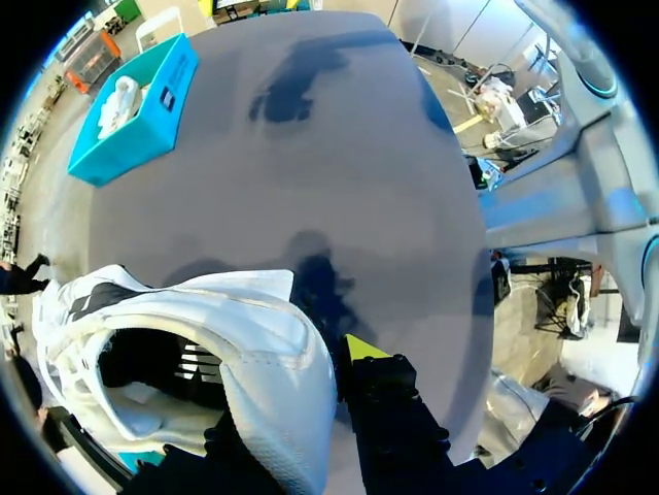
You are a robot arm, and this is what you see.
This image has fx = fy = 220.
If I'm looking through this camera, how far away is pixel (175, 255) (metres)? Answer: 0.331
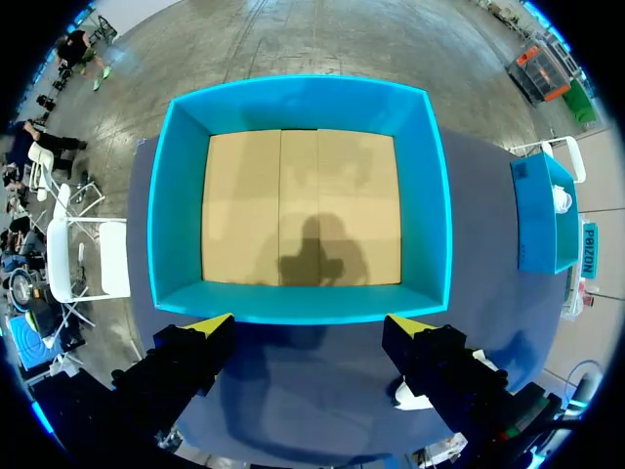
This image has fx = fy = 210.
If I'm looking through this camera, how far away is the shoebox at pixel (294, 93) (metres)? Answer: 0.236
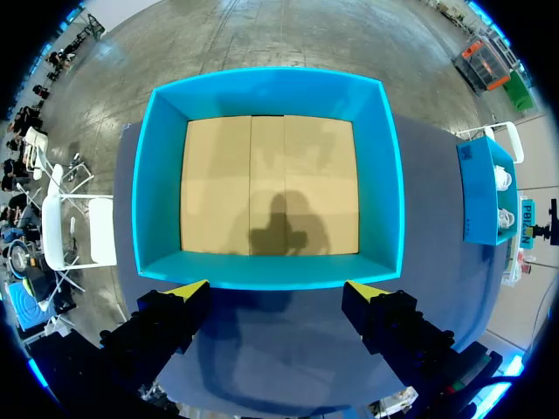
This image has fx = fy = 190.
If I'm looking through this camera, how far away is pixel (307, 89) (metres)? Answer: 0.249
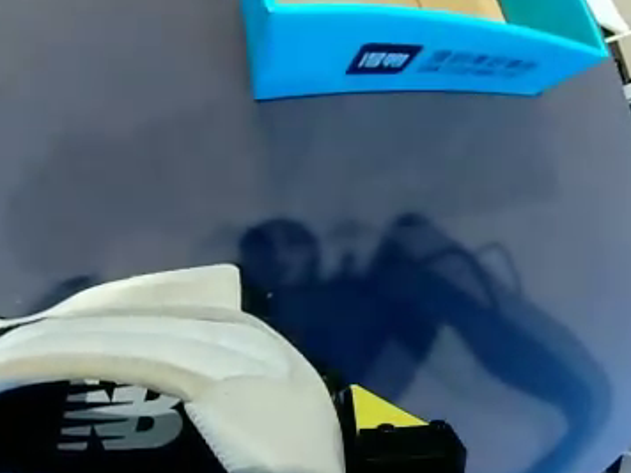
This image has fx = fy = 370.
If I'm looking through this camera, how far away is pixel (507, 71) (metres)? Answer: 0.333
